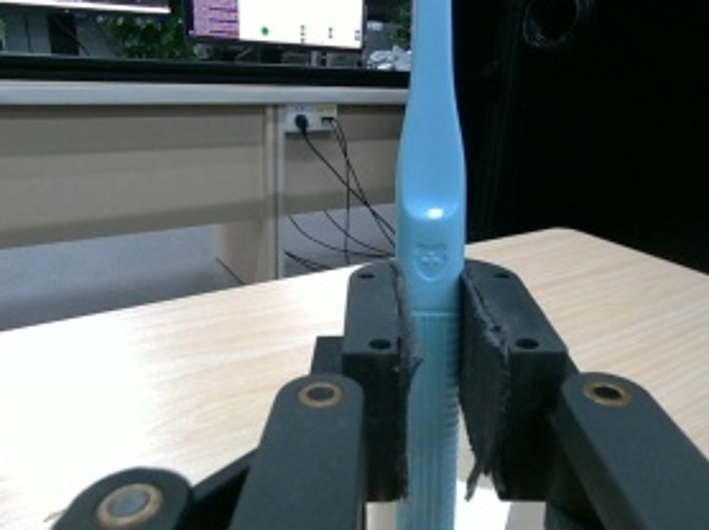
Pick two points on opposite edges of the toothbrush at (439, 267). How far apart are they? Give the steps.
Real size ~ 1.1 cm
Edges: (401, 267), (462, 267)
Size in the image = 462 - 401 = 61 px
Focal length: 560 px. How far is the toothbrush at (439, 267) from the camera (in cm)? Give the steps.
Distance = focal length * real size / size in the image = 560 * 1.1 / 61 = 10.1 cm
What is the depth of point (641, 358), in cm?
42.0
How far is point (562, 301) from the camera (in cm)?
50.8
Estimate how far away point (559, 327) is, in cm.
45.8
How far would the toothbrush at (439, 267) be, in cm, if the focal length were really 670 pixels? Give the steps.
Distance = focal length * real size / size in the image = 670 * 1.1 / 61 = 12.1 cm
